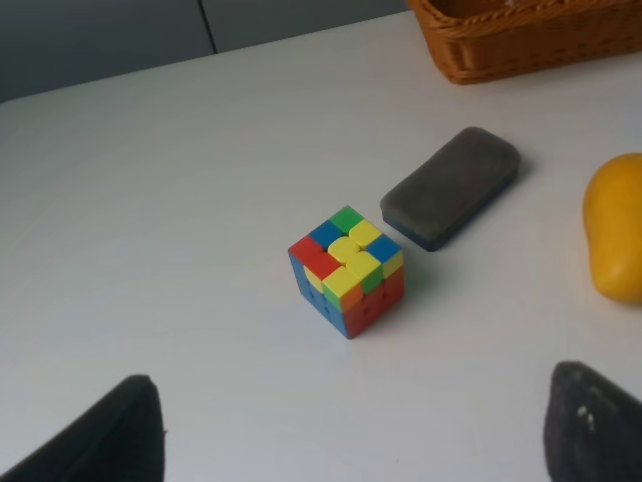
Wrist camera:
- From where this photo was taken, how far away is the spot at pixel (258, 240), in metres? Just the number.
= 0.494
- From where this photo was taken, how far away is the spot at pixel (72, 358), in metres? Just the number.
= 0.444
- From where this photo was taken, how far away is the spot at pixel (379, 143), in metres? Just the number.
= 0.552
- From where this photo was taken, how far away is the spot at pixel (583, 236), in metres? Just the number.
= 0.462
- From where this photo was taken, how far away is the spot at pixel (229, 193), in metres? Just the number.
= 0.534
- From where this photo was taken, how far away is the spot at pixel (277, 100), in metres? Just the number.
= 0.610
